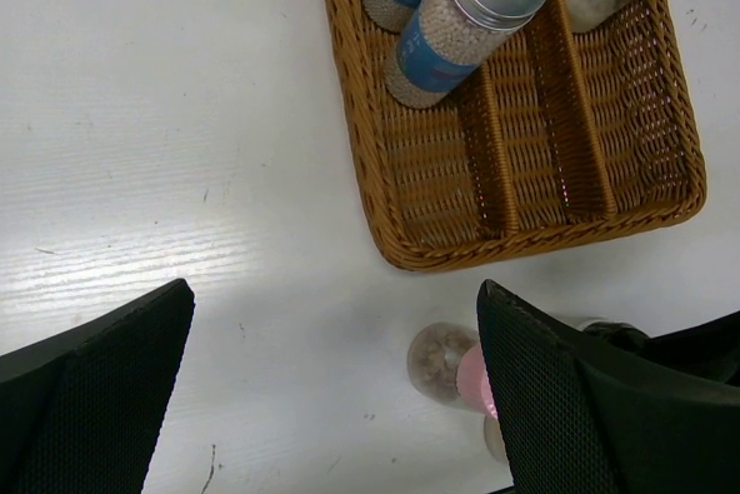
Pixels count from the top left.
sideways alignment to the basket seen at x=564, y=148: 0.188 m right
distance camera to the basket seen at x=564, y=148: 0.423 m
